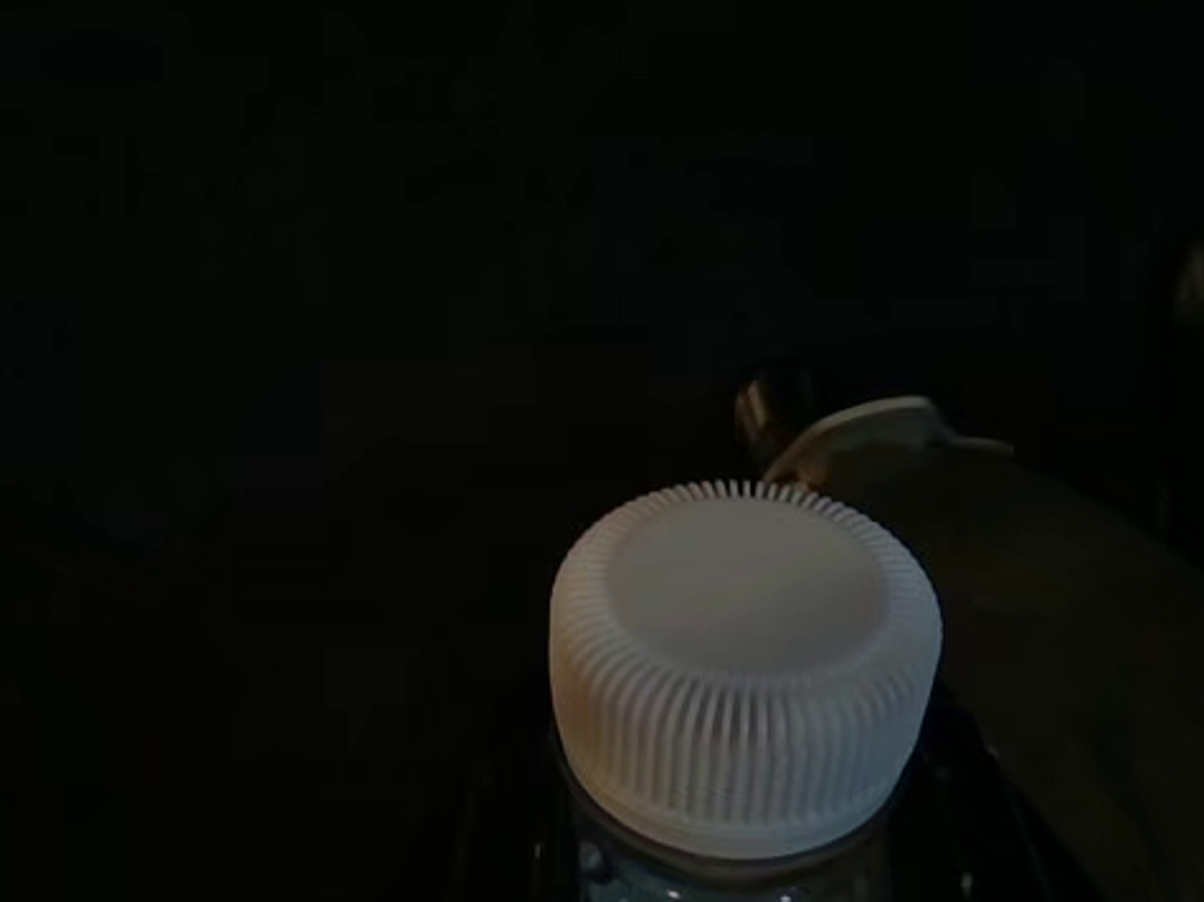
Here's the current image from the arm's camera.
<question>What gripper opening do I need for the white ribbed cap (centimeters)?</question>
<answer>2.8</answer>
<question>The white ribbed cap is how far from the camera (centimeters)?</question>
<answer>7.3</answer>
